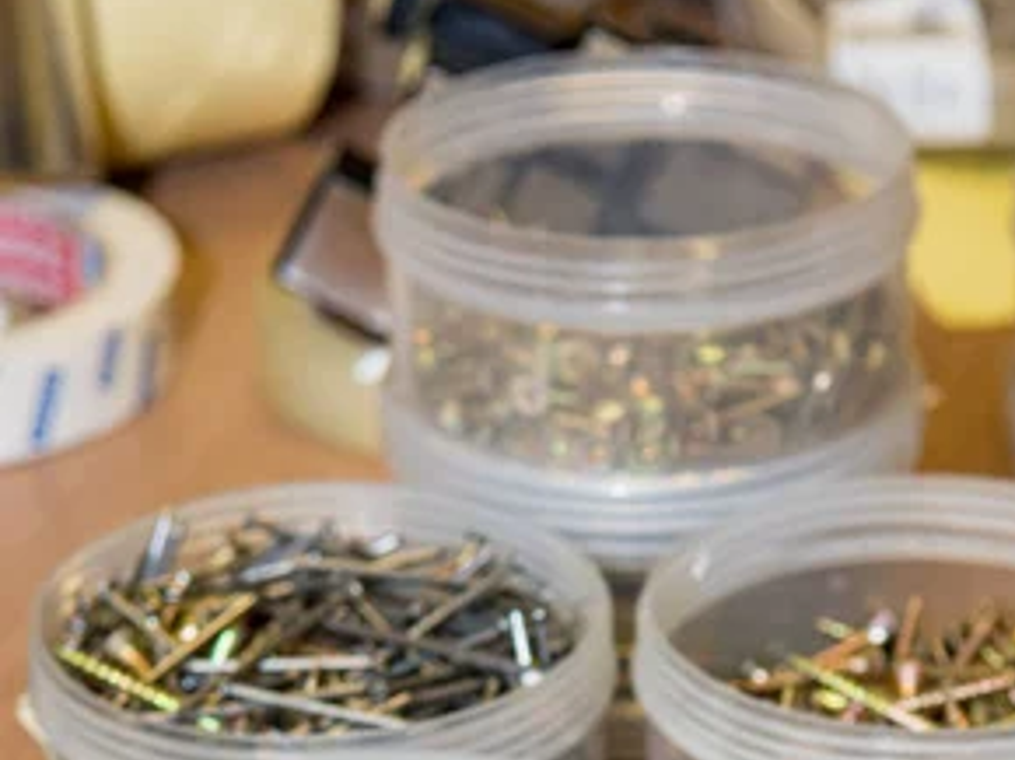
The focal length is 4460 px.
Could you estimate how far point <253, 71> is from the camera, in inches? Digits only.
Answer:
39.5
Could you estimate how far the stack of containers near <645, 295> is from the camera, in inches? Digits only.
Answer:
31.1
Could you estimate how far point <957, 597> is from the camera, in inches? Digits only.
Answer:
31.7
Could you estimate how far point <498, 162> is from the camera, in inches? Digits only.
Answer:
34.5
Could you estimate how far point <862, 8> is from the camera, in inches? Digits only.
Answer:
39.9
